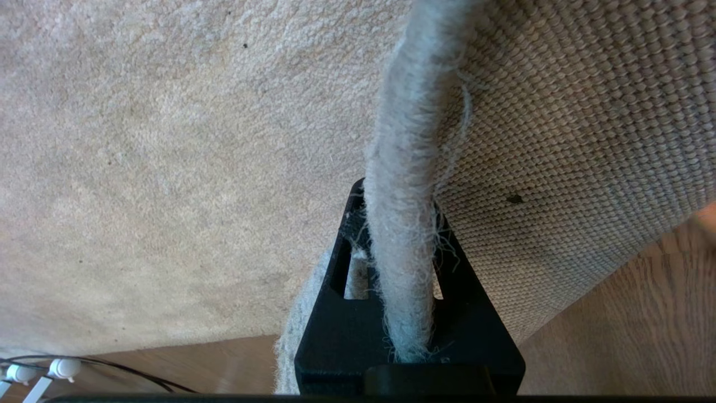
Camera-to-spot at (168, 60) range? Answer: Its depth is about 217 mm.
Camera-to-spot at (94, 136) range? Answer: Its depth is about 272 mm.
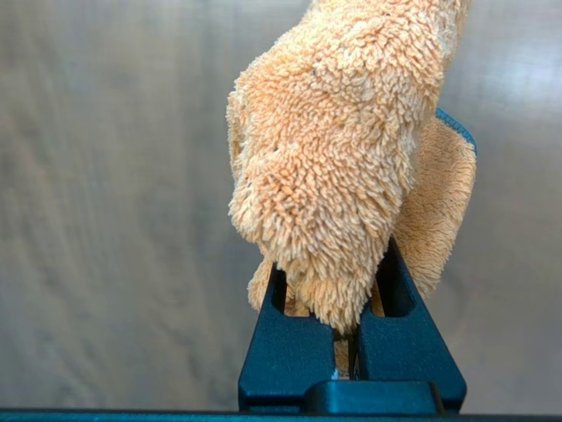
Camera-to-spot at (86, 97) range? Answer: Its depth is about 301 mm.
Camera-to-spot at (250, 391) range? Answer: Its depth is about 68 mm.
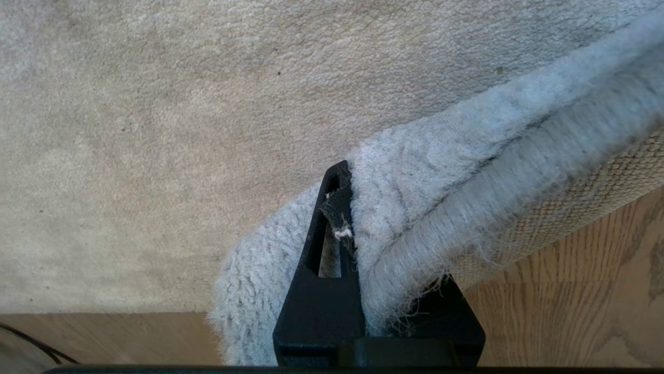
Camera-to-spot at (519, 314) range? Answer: Its depth is about 432 mm.
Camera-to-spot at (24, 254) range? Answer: Its depth is about 491 mm.
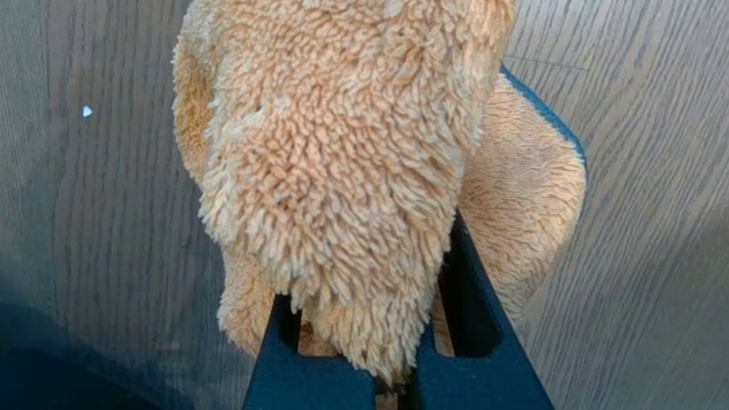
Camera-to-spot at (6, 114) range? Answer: Its depth is about 410 mm.
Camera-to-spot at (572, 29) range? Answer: Its depth is about 397 mm.
